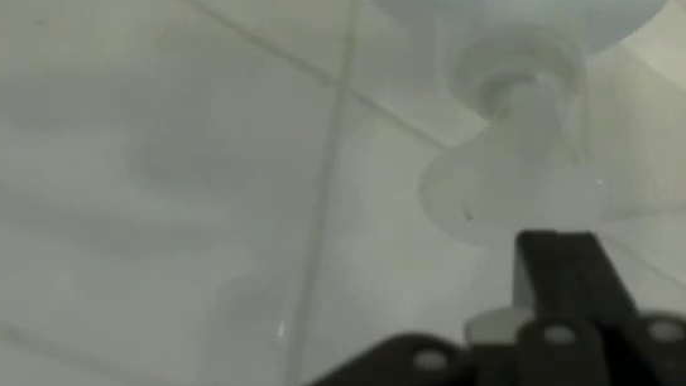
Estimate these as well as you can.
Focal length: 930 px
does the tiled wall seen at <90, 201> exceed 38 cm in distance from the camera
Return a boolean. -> False
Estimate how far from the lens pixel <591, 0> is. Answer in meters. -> Pixel <591, 0> sits about 0.209 m away.
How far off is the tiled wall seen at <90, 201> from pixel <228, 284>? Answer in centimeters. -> Somewhere around 4.0 cm.
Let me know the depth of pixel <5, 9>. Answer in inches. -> It's 9.1 in away.
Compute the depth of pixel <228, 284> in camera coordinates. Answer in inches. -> Estimated at 9.4 in.
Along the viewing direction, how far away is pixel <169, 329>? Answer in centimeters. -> Estimated at 22.4 cm.
